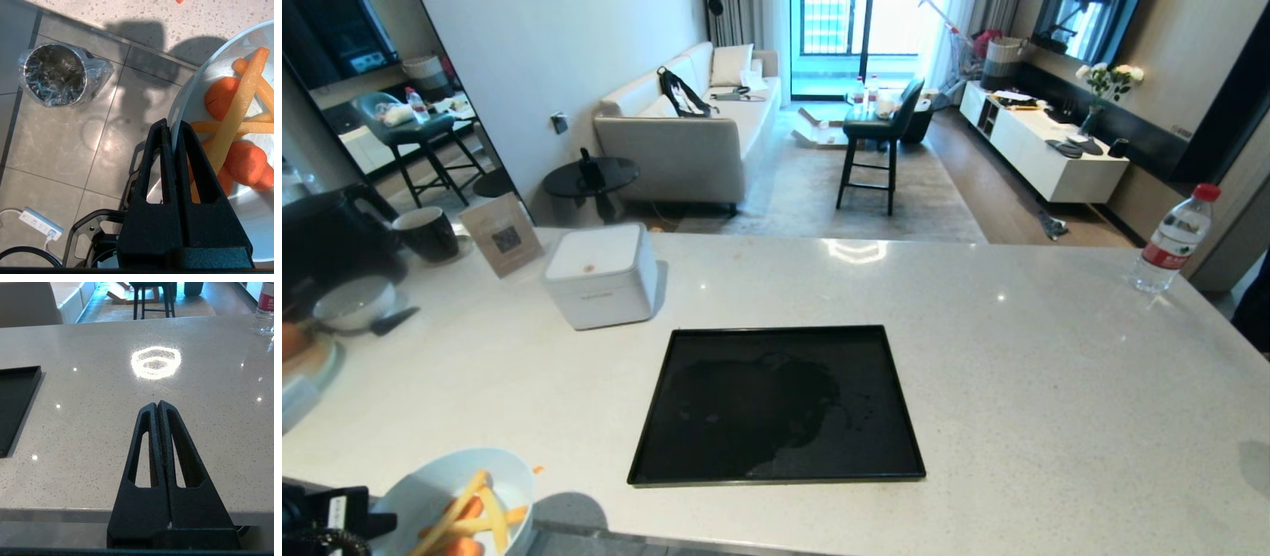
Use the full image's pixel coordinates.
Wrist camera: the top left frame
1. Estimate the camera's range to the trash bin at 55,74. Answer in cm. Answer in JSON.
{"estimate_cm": 81.7}
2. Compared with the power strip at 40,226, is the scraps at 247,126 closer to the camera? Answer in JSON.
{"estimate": true}
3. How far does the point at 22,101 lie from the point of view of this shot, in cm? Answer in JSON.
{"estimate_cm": 107.4}
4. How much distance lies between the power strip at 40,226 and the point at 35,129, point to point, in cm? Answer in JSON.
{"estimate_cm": 45.6}
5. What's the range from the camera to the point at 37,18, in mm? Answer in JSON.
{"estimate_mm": 988}
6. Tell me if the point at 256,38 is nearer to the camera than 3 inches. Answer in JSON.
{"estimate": false}
